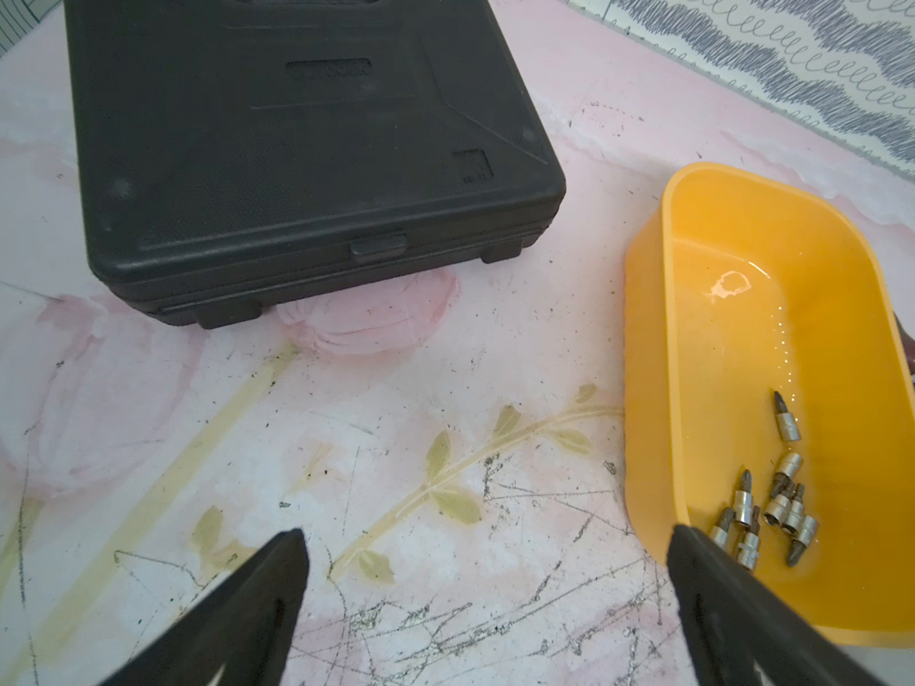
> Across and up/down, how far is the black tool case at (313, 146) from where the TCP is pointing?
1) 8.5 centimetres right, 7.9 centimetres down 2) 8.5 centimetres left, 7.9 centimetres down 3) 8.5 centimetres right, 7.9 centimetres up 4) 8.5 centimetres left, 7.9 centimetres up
4
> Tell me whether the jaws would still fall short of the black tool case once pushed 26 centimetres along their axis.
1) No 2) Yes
1
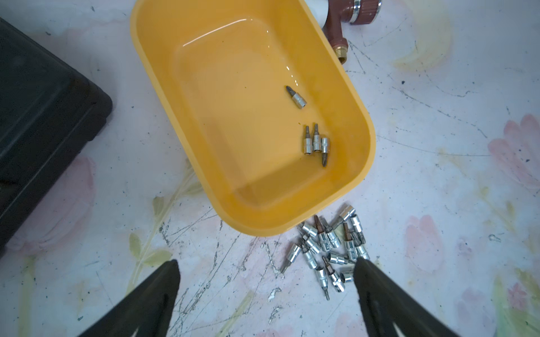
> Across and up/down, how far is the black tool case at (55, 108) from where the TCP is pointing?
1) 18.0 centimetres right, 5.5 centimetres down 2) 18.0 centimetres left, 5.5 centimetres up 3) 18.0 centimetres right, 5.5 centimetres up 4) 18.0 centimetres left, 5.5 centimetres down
2
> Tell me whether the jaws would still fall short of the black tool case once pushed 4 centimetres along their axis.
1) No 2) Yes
2
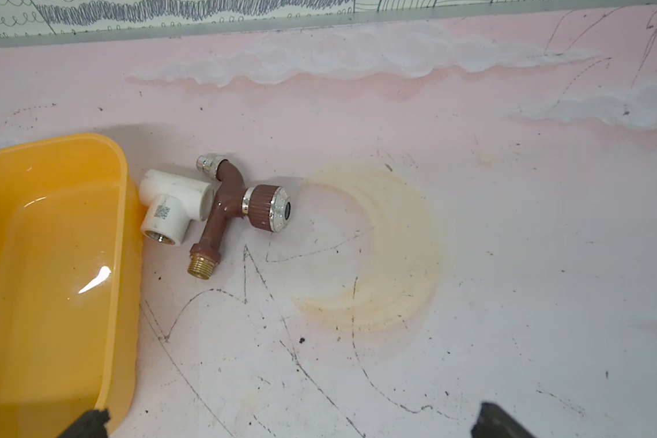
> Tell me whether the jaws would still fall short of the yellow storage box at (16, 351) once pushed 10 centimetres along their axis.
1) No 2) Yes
2
